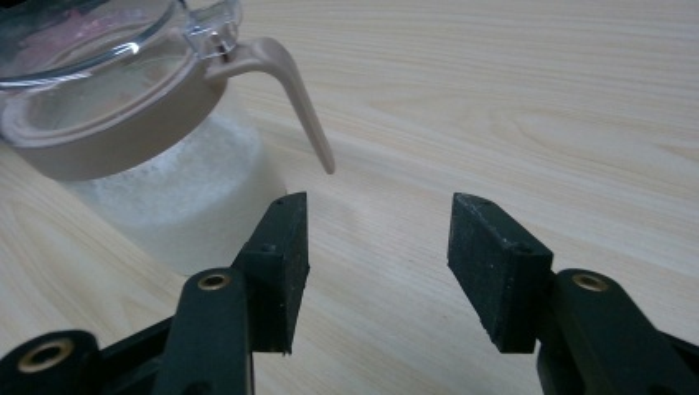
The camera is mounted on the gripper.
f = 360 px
**If you stretched a string from the spot at pixel column 680, row 218 straight to the spot at pixel column 197, row 311, how long would it be? In millimetres, please.**
190

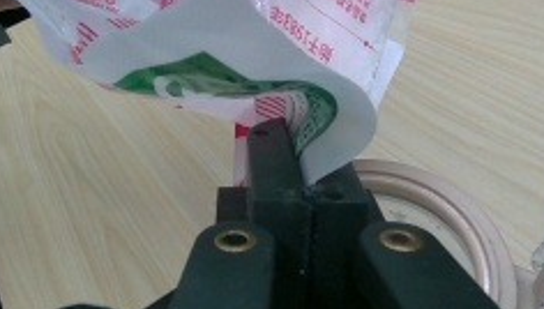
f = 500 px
**If you stretched a string from the spot at pixel column 393, row 91 straight to the spot at pixel column 250, row 280, how long would it be? In millimetres, please.**
278

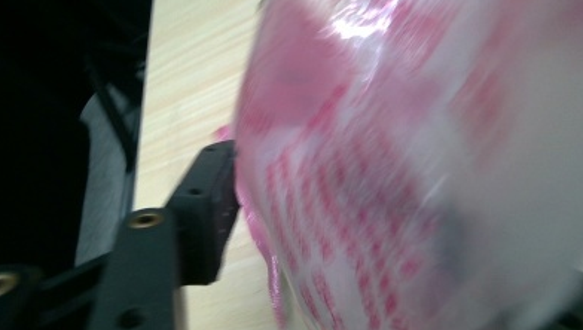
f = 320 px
**If you stretched a string from the spot at pixel column 165, row 15 straight to the spot at pixel column 561, row 49, how long would it be? In millimetres, please.**
305

